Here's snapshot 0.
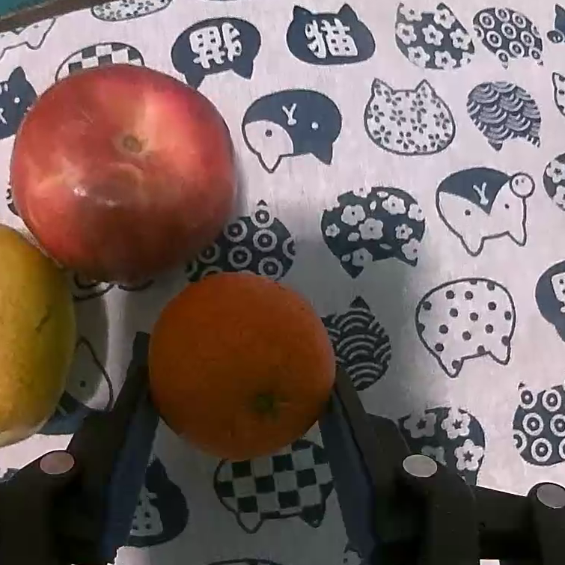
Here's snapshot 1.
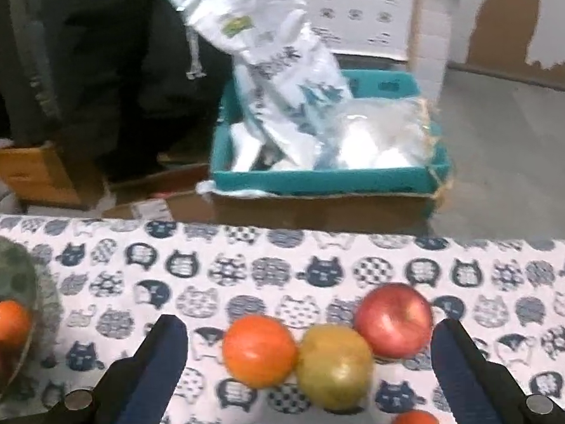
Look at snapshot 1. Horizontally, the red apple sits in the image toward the right.
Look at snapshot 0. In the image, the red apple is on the left.
